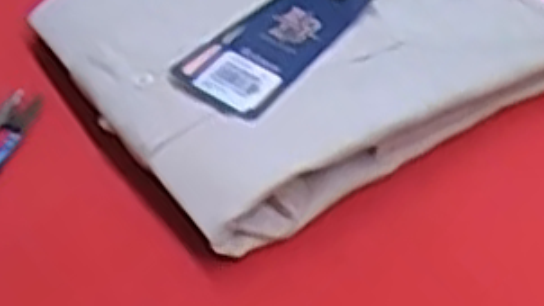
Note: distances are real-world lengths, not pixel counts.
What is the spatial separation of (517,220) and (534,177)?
27mm

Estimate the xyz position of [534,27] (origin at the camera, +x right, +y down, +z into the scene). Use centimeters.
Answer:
(14.7, -7.0, 64.8)

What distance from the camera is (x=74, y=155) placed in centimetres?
60.2

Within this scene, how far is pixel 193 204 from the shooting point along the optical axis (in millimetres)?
558

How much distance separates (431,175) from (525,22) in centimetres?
11.6

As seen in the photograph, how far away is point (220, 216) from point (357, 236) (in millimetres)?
75

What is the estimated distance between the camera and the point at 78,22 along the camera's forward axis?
0.657m

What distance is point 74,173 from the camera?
23.36 inches

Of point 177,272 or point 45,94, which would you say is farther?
point 45,94

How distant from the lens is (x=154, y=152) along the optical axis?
1.894 feet

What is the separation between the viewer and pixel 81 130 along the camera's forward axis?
2.023 feet

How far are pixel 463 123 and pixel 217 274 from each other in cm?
15.6

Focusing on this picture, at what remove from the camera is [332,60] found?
0.610m

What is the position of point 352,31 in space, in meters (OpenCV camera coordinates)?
(0.043, -0.066, 0.627)

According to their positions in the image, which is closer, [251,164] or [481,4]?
[251,164]

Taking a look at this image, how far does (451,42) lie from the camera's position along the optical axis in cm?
63.3

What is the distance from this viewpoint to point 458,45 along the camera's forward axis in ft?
2.076

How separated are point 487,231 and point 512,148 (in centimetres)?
5.1

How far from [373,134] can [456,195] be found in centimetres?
5.3

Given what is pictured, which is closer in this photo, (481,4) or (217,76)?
(217,76)

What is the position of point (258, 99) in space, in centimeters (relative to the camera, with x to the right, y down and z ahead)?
(-0.7, -2.7, 58.8)
